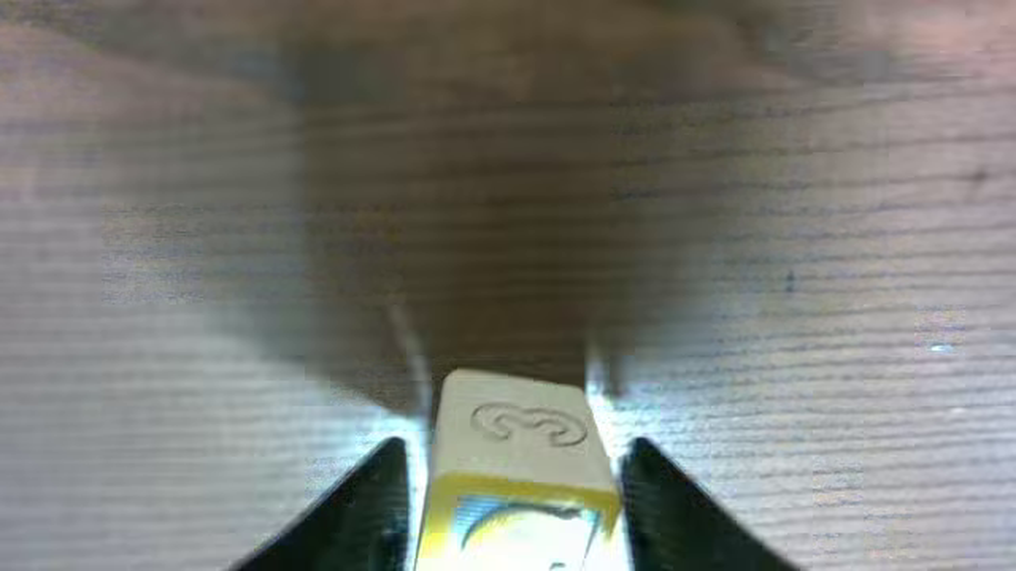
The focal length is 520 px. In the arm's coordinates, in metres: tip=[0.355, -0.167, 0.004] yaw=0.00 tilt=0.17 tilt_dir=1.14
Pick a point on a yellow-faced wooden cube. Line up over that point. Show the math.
Yellow-faced wooden cube: pixel (516, 460)
Where the gripper would land: (506, 468)
Gap right in the image ≈ 0.001 m
Gap up in the image ≈ 0.009 m
Image right, in the arm's axes = (cos(yaw), sin(yaw)) = (cos(0.00), sin(0.00)) = (1.000, 0.000)
Image up, in the arm's axes = (-sin(yaw), cos(yaw)) = (0.000, 1.000)
Move = gap right · image right + gap up · image up = 0.001 · (1.000, 0.000) + 0.009 · (0.000, 1.000) = (0.001, 0.009) m
Target = tip + move = (0.355, -0.167) + (0.001, 0.009) = (0.356, -0.158) m
Length of the move = √(0.001² + 0.009²) = 0.009 m
Lined up already (within 0.02 m)? 0.009 < 0.02, so yes
